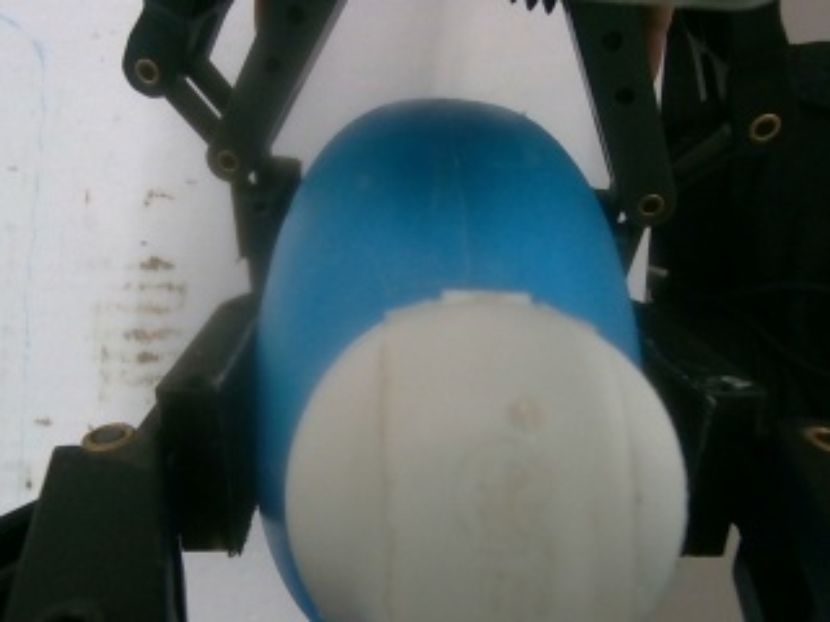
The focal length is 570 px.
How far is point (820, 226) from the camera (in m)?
0.363
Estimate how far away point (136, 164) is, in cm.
27.3
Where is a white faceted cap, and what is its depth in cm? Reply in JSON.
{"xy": [483, 504], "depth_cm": 5.1}
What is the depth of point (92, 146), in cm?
27.3
